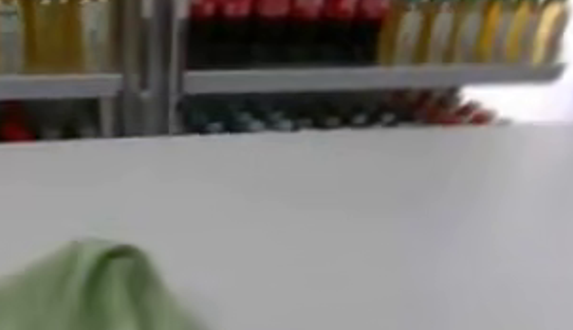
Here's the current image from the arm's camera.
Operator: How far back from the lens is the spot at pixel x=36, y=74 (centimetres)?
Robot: 101.2 cm
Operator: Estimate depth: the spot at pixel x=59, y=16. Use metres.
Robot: 1.015 m
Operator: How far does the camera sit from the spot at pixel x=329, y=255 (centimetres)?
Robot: 43.5 cm
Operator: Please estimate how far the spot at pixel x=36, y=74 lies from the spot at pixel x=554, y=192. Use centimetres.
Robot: 79.4 cm
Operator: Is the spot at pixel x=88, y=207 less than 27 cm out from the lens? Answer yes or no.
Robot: No
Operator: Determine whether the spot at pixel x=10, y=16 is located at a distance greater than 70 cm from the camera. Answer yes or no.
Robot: Yes
